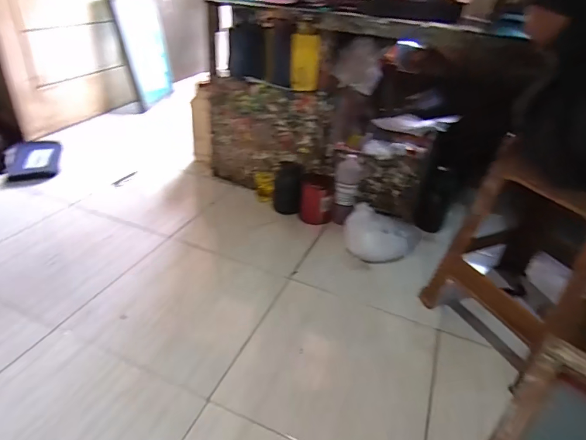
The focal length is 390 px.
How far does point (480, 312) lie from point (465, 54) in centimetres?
104.1

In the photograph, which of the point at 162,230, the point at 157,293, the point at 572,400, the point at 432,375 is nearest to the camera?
the point at 572,400

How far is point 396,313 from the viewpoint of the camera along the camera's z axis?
101.9cm

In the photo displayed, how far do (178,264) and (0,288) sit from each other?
42.7cm

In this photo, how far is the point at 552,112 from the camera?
0.69 m

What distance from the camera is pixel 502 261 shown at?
3.860 ft

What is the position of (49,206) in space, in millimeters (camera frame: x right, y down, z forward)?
(-792, -43, 1266)

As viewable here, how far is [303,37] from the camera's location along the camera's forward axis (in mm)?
1215

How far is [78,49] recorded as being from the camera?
6.031 feet

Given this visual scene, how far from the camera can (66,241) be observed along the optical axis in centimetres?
115.3

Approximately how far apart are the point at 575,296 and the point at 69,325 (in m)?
1.05

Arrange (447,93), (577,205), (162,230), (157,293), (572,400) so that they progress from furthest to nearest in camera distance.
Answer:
(447,93) > (162,230) > (157,293) > (577,205) > (572,400)

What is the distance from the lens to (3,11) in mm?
1498

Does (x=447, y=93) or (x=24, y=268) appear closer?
(x=24, y=268)

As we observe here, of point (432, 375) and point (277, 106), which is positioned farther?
point (277, 106)

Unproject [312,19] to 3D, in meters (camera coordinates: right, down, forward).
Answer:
(0.061, -0.620, 1.206)

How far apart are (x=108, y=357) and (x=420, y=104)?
1.51m

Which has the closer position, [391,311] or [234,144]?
[391,311]

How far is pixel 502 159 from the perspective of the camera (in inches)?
31.85

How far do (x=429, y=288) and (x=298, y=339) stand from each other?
37.4cm

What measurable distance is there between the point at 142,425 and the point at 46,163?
1232 millimetres

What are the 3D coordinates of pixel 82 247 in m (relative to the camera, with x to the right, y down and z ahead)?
(-0.617, 0.081, 1.140)

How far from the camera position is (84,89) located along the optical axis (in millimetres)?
1910
